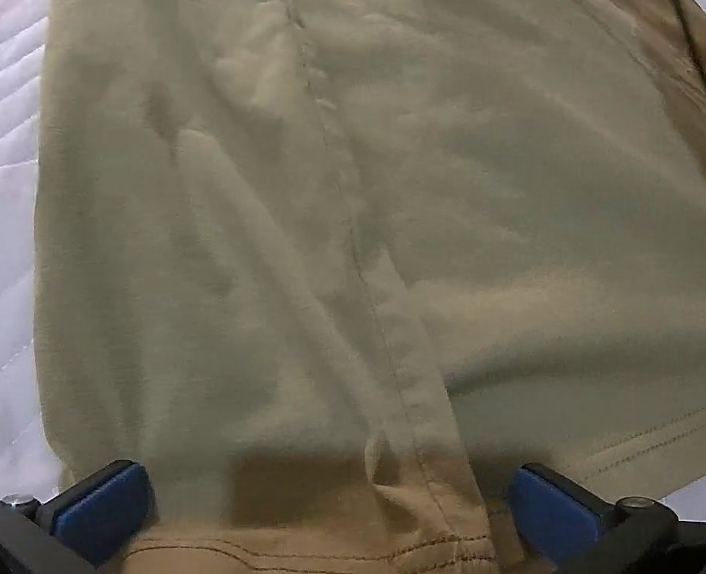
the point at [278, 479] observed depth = 0.133 m
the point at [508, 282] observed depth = 0.159 m
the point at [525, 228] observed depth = 0.167 m
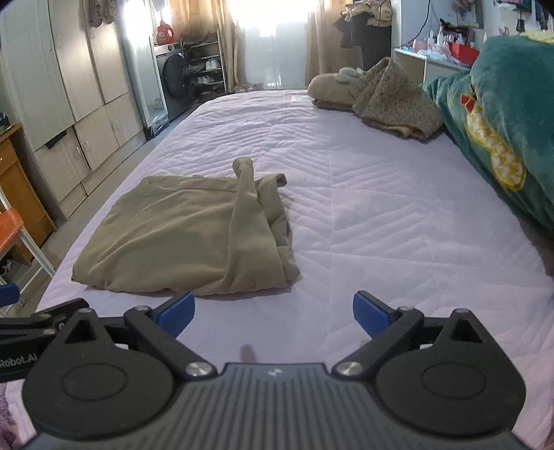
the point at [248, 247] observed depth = 0.249 m
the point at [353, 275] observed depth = 0.270 m
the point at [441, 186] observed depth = 0.380 m
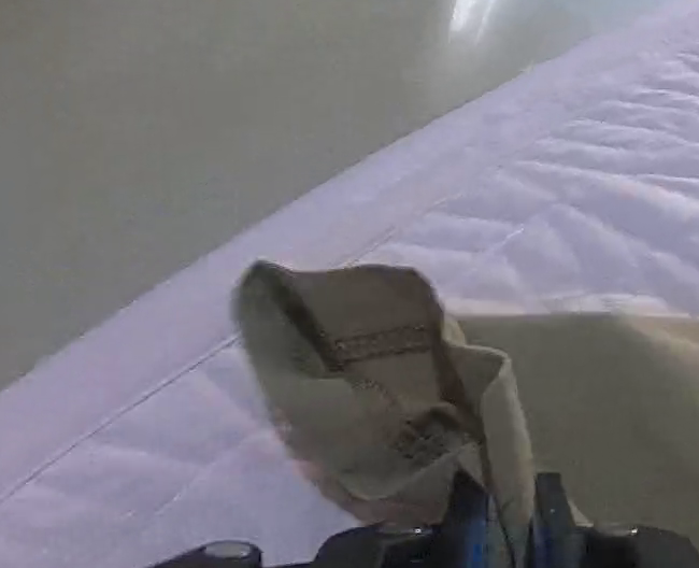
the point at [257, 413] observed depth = 0.209 m
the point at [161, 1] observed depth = 1.139 m
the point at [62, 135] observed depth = 0.940 m
